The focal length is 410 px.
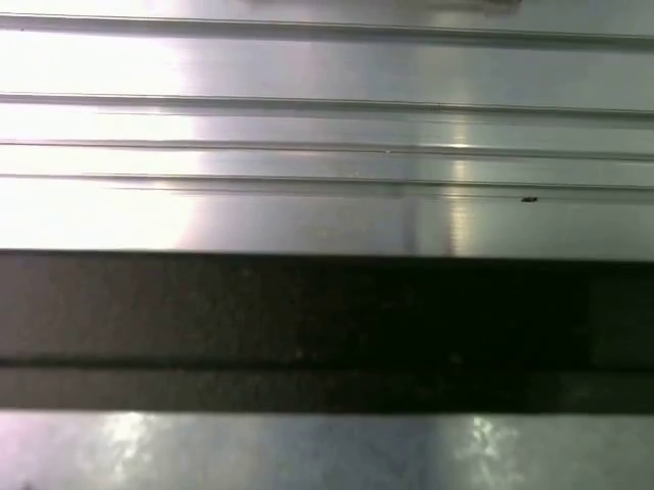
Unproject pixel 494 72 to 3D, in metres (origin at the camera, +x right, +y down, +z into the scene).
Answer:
(0.088, -0.092, 0.210)

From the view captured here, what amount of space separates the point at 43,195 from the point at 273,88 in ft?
0.428

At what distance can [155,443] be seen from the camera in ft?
0.582

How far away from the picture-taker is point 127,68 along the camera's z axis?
0.203m

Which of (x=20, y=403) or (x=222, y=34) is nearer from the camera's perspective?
(x=20, y=403)

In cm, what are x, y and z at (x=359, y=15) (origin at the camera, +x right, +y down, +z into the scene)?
(1.7, -11.8, 20.4)

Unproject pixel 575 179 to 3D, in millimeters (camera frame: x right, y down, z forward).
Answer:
(136, -38, 217)

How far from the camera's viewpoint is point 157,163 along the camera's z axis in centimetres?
21.0

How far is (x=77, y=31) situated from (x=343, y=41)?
0.134m

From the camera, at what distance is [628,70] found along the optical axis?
214 mm

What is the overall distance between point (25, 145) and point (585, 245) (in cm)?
29.6

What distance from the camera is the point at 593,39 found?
211 mm

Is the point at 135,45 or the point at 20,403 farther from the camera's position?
the point at 135,45

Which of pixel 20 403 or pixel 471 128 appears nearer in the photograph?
pixel 20 403

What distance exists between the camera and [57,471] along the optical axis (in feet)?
0.575

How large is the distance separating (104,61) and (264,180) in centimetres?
9.9

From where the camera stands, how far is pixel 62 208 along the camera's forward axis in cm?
20.7

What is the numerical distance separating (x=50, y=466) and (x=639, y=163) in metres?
0.327

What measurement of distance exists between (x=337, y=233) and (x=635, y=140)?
170 mm

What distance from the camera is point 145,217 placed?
208 millimetres

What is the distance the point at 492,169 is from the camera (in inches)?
8.46
